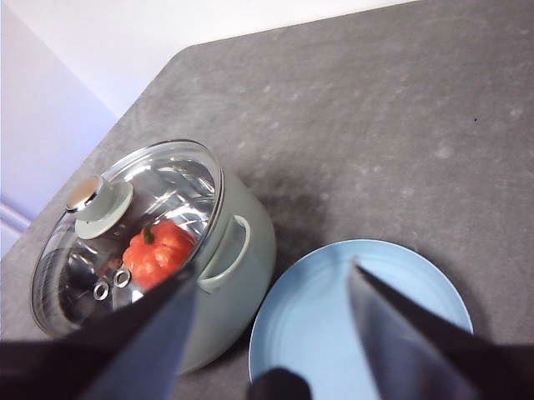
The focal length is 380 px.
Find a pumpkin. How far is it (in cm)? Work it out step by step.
Location: (158, 252)
Edge pixels: (130, 271), (185, 231)
Size in the image = sqrt((185 - 130)^2 + (271 - 231)^2) = 68 px
Actual size: about 7.1 cm
Distance from the camera = focal length * actual size / size in the image = 380 * 7.1 / 68 = 39.7 cm
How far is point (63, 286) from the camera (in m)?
0.410
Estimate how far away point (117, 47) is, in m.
1.199
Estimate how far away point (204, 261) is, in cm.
32.8
